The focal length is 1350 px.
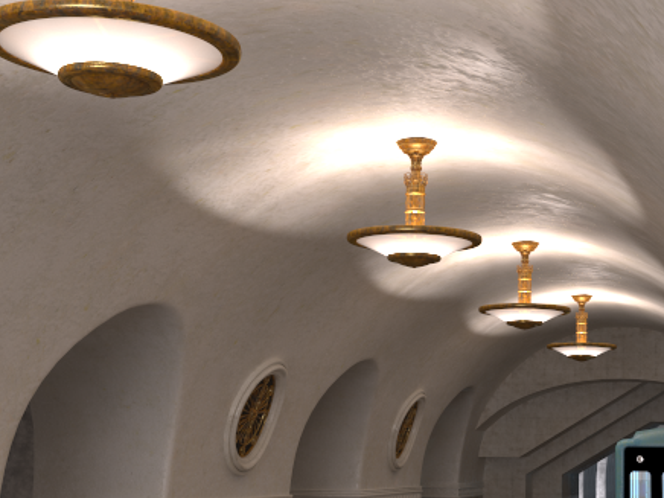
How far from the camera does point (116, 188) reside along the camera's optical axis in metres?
9.22

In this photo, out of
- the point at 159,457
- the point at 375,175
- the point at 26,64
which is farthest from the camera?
the point at 159,457

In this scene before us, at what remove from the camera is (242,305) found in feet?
40.7

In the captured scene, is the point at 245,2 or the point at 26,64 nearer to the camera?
the point at 26,64

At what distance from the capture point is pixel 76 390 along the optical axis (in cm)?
1251

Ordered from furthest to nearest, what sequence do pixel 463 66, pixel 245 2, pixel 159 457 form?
pixel 159 457, pixel 463 66, pixel 245 2

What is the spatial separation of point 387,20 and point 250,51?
105 centimetres

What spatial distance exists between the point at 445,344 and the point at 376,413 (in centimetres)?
161

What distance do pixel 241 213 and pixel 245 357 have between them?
2.73 m

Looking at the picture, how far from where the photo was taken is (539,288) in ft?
59.9

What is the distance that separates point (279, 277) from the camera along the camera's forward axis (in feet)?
41.2

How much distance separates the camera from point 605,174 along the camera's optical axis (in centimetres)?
930

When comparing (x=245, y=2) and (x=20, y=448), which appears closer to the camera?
(x=245, y=2)

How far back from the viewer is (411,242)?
9749 millimetres

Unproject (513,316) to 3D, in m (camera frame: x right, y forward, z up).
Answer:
(1.95, 14.36, -0.72)

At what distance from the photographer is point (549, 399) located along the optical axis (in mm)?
24755

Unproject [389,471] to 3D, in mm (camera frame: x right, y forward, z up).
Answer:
(818, 19272, -3166)

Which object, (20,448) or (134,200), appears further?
(20,448)

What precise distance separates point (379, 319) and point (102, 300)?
601 centimetres

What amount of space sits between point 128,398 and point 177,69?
7312 mm

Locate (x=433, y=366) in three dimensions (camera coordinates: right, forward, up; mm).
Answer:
(1458, 19403, -1688)

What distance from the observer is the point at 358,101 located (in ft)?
29.8

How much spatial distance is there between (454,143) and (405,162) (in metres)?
0.75
